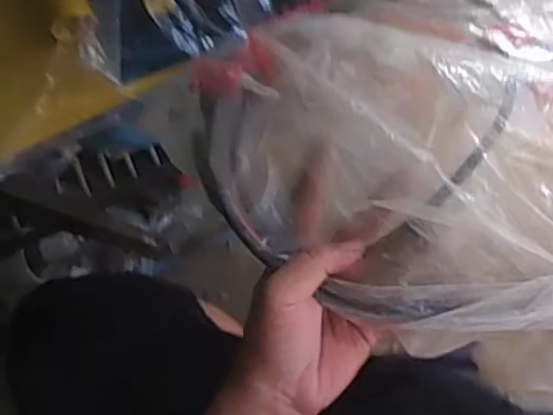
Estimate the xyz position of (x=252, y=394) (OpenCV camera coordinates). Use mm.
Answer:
(-11, 111, 408)

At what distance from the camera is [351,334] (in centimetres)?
42.0

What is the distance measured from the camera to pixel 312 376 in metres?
0.410

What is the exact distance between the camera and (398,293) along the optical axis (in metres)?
0.382

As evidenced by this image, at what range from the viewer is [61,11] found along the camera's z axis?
524 millimetres

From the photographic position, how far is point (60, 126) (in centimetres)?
54.6

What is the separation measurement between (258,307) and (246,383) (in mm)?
46

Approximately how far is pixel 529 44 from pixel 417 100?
0.098 meters

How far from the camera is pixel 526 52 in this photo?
0.439 metres

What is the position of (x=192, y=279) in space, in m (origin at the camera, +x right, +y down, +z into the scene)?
(-0.128, 0.107, 1.053)

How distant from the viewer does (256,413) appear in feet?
1.337

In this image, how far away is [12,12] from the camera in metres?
0.554

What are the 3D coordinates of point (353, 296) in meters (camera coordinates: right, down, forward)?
(0.050, 0.052, 0.397)

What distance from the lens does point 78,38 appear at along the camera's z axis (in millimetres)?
520

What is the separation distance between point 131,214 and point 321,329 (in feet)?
1.937

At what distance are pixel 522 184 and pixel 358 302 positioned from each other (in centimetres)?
12.5
